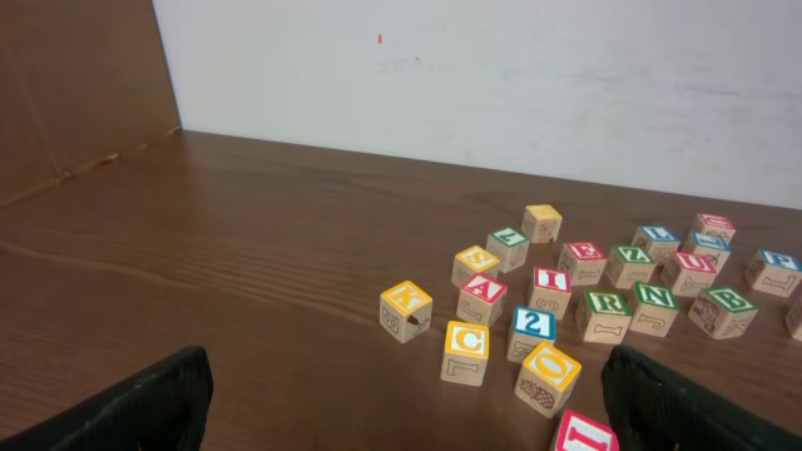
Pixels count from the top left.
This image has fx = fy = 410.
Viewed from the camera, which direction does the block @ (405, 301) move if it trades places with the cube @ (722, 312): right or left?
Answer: Right.
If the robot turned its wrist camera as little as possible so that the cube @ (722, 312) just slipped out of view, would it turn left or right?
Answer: Left.
